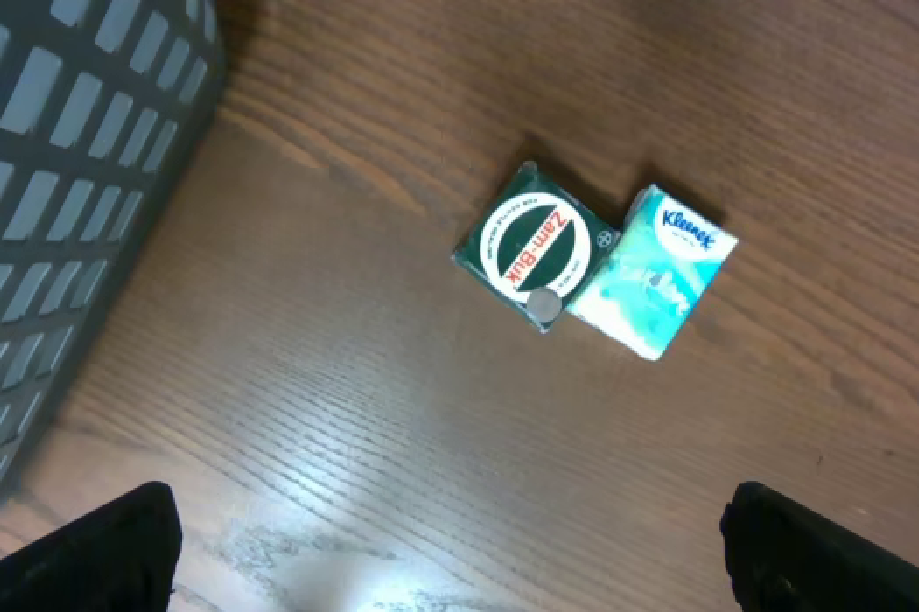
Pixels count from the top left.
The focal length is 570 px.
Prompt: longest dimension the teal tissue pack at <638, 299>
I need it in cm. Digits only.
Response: 7.4

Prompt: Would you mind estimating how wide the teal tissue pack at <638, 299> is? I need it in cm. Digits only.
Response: 4.7

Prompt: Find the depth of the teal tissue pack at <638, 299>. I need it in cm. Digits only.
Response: 28.0

